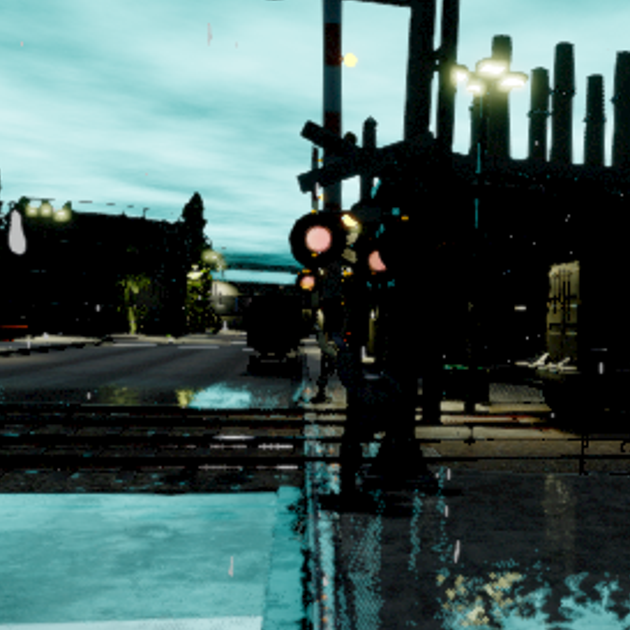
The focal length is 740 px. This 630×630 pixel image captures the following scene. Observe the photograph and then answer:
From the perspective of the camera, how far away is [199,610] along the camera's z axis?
7387 mm

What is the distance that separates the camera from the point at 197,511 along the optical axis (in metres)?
10.9

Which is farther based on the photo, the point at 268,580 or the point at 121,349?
the point at 121,349

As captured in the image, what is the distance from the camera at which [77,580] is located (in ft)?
27.1

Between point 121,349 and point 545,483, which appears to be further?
point 121,349

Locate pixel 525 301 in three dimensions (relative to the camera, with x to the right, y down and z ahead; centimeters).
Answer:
(1054, -74, 3537)

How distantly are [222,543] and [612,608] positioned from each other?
15.4ft

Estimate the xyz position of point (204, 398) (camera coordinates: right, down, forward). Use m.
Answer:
(-3.22, 2.47, 25.29)

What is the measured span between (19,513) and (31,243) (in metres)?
74.6

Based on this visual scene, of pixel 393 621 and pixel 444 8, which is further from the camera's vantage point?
pixel 444 8

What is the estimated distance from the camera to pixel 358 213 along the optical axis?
32.5 ft

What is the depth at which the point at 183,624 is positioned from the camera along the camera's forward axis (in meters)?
7.08

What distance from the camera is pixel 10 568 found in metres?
8.64

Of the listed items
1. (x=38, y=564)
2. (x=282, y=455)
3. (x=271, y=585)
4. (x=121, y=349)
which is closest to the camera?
(x=271, y=585)

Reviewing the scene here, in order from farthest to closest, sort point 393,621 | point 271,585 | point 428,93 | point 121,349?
point 121,349
point 428,93
point 271,585
point 393,621

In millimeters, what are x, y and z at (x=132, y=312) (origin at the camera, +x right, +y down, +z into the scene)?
(-17670, -861, 81609)

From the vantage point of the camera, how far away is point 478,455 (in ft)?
44.7

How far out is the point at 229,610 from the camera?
7368 millimetres

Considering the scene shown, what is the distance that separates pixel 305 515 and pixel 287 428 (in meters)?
7.08

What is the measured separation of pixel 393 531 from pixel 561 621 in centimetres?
290

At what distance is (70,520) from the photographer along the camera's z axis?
34.4 ft

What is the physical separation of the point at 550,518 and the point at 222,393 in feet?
60.6

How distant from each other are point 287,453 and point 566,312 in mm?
8329
